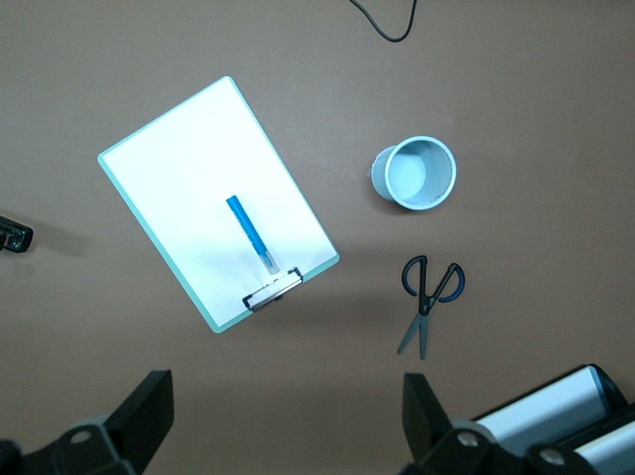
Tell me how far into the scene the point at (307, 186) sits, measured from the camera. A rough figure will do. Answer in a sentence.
Relative to the camera, the point at (307, 186) sits at a depth of 575 mm.
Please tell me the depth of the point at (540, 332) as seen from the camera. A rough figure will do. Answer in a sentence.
The camera's distance to the point at (540, 332) comes out to 622 mm.
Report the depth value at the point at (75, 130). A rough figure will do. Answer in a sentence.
The z-distance from the camera to the point at (75, 130) is 548 mm.
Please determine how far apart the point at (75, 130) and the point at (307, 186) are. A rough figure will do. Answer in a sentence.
The distance from the point at (75, 130) to the point at (307, 186) is 335 mm.
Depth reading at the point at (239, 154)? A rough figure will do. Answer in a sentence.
The point at (239, 154) appears at a camera distance of 563 mm.
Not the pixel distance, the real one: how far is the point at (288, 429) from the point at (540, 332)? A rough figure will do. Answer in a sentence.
The actual distance between the point at (288, 429) and the point at (540, 332) is close to 430 mm.
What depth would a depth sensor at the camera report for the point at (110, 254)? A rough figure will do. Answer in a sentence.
Relative to the camera, the point at (110, 254) sits at a depth of 571 mm.
